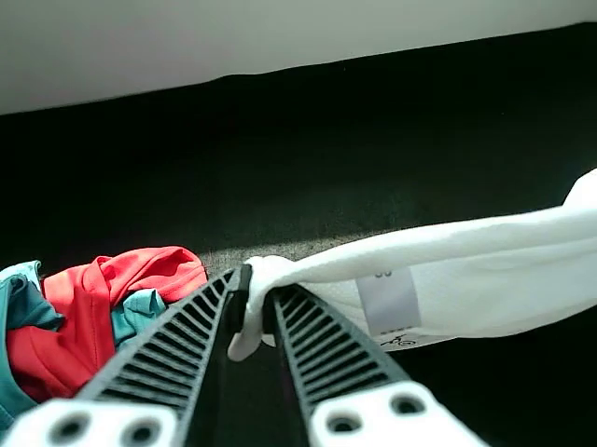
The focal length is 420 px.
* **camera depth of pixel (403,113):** 19.2 inches.
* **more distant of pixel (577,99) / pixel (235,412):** Pixel (577,99).
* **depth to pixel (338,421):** 2.9 inches.
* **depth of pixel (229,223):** 17.6 inches.
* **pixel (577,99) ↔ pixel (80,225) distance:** 22.1 inches.
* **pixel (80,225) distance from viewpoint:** 18.8 inches.
